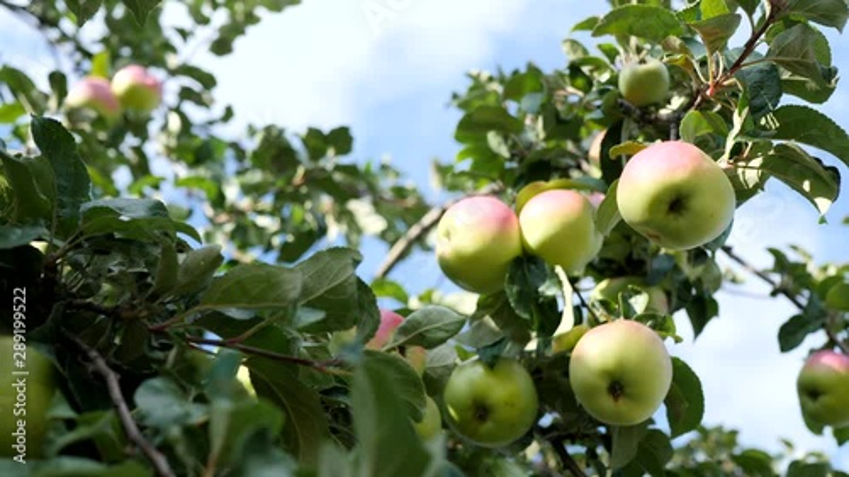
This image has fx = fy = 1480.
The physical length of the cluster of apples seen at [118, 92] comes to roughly 12.4 cm.
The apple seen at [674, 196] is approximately 6.9 cm in width.
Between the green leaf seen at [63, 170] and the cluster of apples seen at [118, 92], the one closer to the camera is the green leaf.
